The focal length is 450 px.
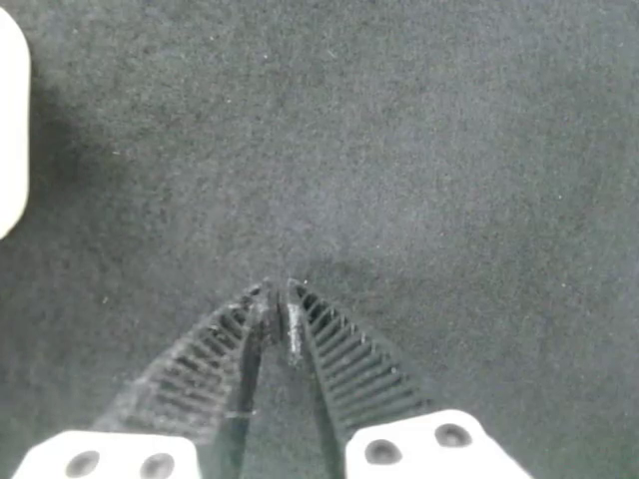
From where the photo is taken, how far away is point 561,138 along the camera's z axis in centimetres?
14.8

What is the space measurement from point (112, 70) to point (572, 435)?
0.604 feet

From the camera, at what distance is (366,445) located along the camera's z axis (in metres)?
0.08

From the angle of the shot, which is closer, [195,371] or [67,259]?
[195,371]

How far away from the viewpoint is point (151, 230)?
0.14 m

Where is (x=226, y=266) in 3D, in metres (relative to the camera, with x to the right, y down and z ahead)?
(-0.027, 0.011, 0.138)

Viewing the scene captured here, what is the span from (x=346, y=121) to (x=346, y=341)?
0.232ft

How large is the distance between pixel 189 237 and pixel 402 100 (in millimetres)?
79

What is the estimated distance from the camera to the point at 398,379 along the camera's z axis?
0.312ft

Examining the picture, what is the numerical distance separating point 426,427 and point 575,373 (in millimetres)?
93

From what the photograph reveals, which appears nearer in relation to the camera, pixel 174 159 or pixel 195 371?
pixel 195 371

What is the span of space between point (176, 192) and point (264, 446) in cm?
8.2

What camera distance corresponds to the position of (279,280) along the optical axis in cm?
14.0

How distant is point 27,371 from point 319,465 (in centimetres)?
9.1

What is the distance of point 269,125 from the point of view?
14.0 centimetres

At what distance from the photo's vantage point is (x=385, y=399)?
0.293 ft

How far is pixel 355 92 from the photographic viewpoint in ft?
0.47

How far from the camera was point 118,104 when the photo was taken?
137 millimetres

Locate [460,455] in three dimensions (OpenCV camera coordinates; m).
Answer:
(0.024, 0.037, 0.076)

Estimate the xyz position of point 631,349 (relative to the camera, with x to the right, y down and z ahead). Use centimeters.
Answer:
(10.5, 3.9, 14.9)

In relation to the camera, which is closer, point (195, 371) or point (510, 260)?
point (195, 371)
